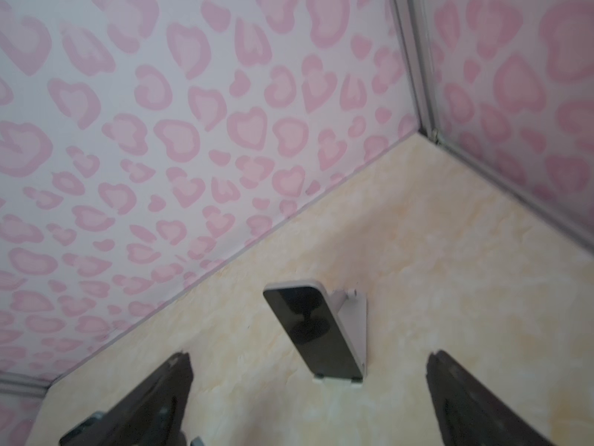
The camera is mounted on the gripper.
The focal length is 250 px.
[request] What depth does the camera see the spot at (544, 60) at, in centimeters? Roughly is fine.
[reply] 25 cm
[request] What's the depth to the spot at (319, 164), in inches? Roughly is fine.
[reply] 20 in
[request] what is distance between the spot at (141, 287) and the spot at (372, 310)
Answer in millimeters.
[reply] 549 mm
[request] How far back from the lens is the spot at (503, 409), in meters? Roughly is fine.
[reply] 0.06 m
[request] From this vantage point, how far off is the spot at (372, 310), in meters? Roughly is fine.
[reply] 0.34 m
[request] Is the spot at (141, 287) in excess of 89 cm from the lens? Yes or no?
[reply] no
